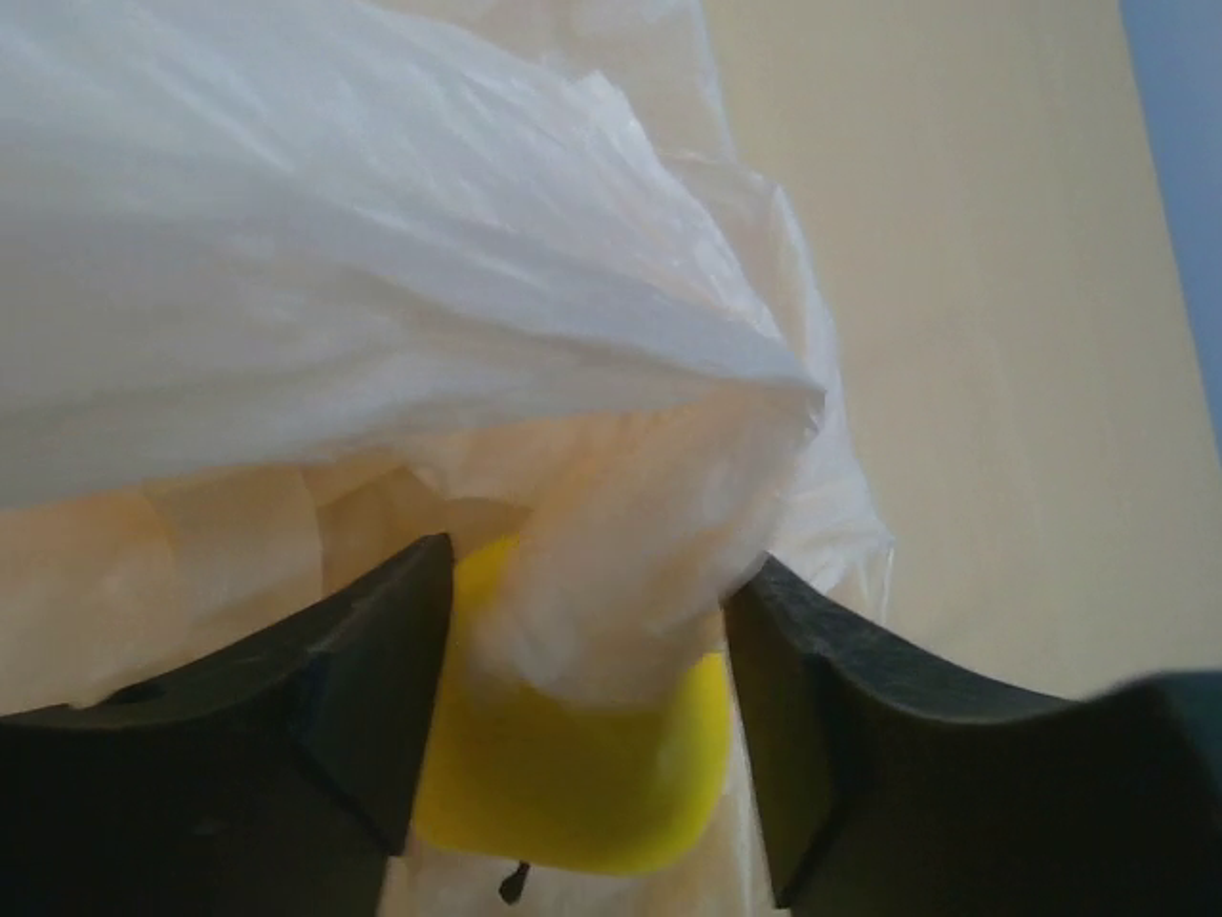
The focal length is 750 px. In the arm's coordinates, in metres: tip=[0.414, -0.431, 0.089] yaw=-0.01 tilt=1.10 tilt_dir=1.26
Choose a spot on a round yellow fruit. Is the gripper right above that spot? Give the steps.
Round yellow fruit: pixel (575, 767)
Where the gripper would land: (587, 550)
Gap right in the picture ~ -0.002 m
Gap up in the picture ~ -0.042 m
Picture right, in the arm's axes = (cos(yaw), sin(yaw)) = (cos(-0.01), sin(-0.01)) = (1.000, -0.010)
Picture up, in the arm's axes = (-sin(yaw), cos(yaw)) = (0.010, 1.000)
Move = gap right * picture right + gap up * picture up = -0.002 * (1.000, -0.010) + (-0.042) * (0.010, 1.000) = (-0.002, -0.042) m
New position = tip + move = (0.414, -0.431) + (-0.002, -0.042) = (0.412, -0.473) m
Length of the move = sqrt((-0.002)**2 + (-0.042)**2) = 0.042 m
Lined up (within 0.02 m)? 0.042 >= 0.02, so no
